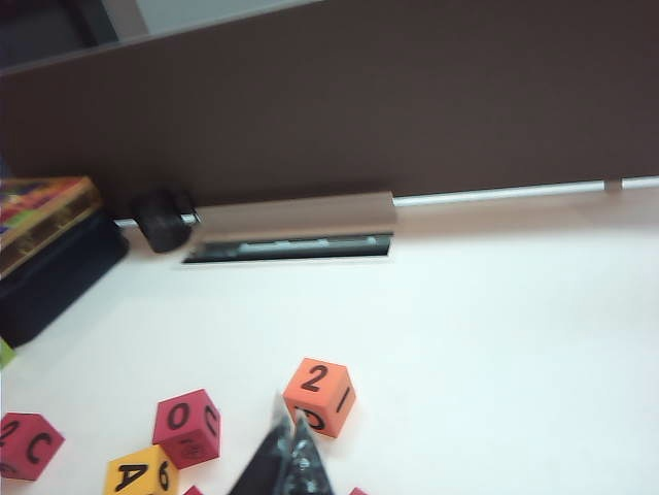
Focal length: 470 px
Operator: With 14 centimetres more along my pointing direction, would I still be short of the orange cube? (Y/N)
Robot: Y
